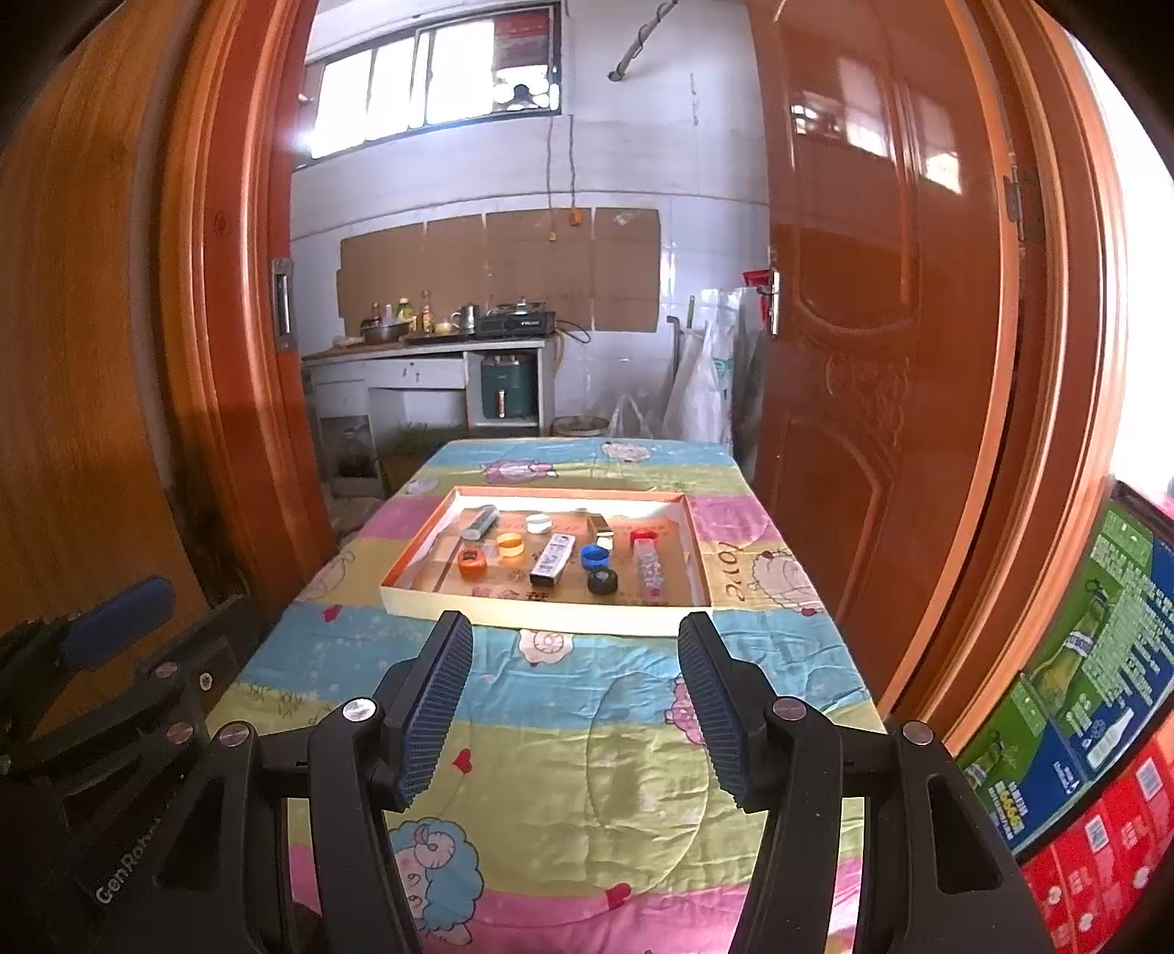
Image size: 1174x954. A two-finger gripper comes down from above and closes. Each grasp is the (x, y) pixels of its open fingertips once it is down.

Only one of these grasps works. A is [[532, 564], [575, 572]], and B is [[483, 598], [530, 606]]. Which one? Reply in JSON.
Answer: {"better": "A", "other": "misses"}

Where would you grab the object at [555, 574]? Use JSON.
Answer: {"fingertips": [[526, 569], [575, 578]]}

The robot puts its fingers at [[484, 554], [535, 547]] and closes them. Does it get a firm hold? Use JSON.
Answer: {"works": true}

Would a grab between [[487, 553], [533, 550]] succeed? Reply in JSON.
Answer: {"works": true}

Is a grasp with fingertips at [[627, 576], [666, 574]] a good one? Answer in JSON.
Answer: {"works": true}

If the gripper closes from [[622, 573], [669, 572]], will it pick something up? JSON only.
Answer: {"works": true}

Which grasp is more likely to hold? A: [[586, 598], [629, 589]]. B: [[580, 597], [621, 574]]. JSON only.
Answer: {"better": "B", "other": "slips"}

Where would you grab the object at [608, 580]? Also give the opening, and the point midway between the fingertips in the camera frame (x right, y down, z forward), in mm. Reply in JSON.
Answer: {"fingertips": [[575, 576], [619, 572]], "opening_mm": 45, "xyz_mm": [19, 72, 455]}

